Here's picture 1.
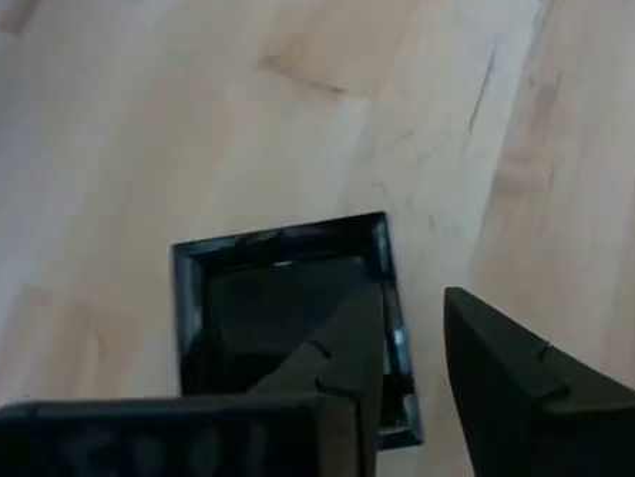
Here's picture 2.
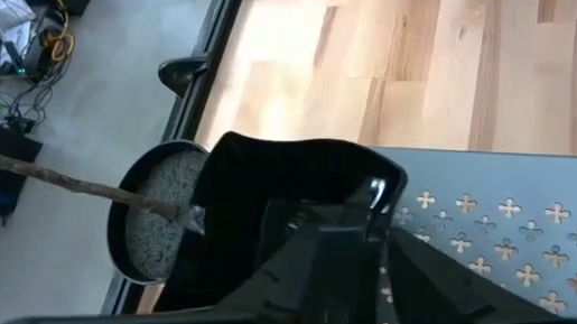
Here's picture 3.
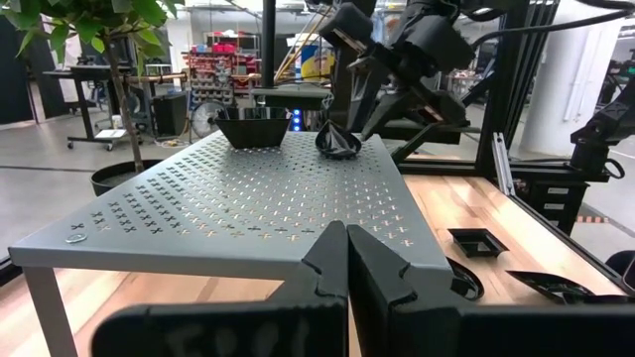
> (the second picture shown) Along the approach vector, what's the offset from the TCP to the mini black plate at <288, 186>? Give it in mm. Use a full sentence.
Measured along the approach axis, the fingertips are short of the mini black plate at <288, 186> by 42 mm.
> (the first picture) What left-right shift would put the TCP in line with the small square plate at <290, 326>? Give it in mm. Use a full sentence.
The left-right offset of the small square plate at <290, 326> with respect to the end effector is 36 mm left.
